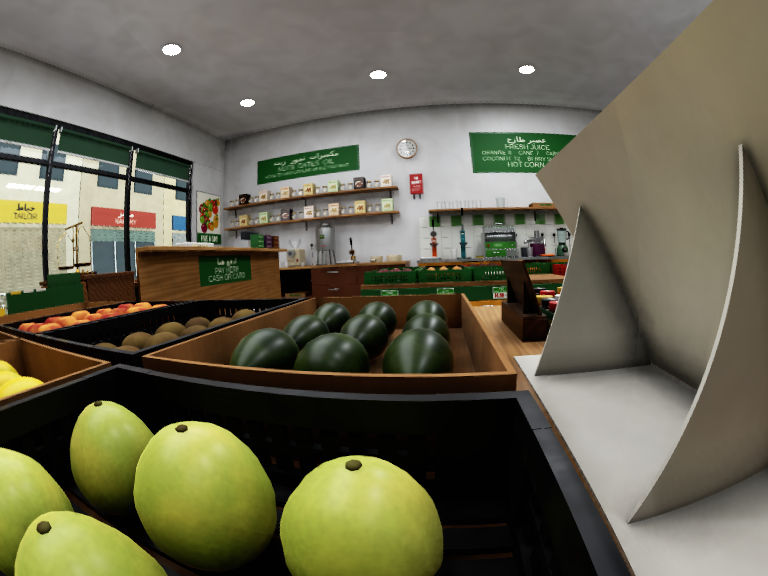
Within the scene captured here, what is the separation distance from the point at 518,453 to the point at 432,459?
0.157ft

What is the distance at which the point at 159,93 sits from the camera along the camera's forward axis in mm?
2822

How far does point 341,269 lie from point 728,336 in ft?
13.03

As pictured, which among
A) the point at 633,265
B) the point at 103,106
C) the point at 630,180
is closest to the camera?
the point at 630,180

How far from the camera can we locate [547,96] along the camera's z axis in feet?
11.94

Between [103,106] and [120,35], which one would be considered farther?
[103,106]

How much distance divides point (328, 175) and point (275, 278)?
2.10m

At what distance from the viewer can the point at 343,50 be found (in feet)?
9.10

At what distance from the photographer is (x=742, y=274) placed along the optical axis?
0.09m

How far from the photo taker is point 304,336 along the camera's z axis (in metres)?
0.40

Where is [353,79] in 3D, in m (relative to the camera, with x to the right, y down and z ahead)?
(-0.373, -2.552, 3.415)

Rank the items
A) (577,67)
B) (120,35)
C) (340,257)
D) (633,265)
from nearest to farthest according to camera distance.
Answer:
(633,265)
(120,35)
(577,67)
(340,257)

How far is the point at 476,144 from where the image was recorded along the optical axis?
4162 mm

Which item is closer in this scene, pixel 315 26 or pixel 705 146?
pixel 705 146

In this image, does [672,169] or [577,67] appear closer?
[672,169]

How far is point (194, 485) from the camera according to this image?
0.09 metres

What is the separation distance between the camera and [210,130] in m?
4.27

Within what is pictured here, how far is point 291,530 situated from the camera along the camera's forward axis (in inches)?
3.25

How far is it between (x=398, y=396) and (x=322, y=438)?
51 millimetres

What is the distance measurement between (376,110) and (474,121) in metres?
1.45

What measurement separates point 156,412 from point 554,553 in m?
0.25

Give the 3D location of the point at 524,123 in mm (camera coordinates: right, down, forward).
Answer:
(2039, -2387, 4010)

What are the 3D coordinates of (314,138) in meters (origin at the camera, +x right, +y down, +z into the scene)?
(-1.062, -2.284, 4.543)
